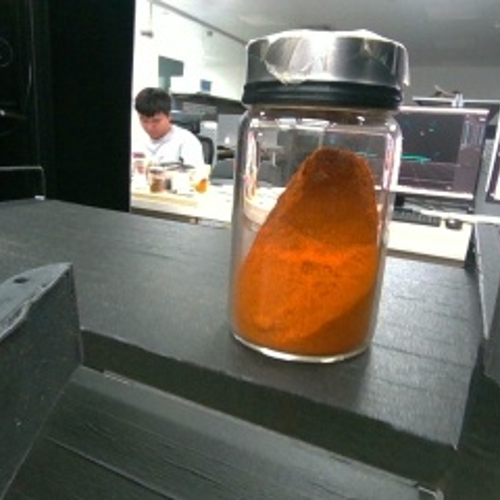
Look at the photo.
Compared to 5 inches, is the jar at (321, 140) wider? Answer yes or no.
no
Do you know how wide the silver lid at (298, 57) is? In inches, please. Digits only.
0.6
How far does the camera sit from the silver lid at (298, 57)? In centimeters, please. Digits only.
13.5
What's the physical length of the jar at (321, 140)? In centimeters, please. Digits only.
10.0
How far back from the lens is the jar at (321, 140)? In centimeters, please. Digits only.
13.7
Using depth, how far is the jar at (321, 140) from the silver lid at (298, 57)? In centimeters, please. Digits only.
2.5
